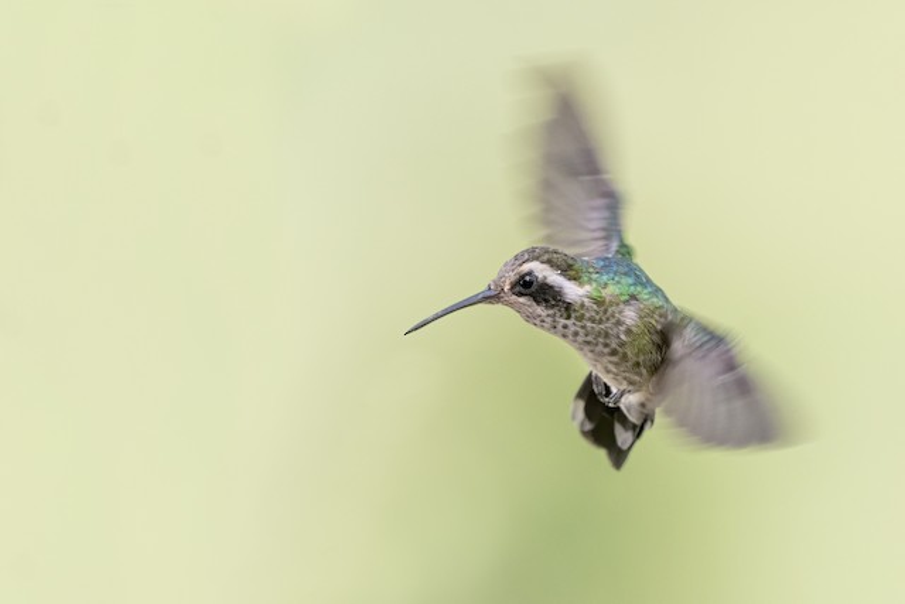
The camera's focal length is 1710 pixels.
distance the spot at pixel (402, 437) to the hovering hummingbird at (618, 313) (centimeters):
16
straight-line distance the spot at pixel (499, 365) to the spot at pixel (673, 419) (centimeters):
18
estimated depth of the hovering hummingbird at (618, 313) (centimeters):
32
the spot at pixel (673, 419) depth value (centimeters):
29
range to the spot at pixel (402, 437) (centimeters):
47
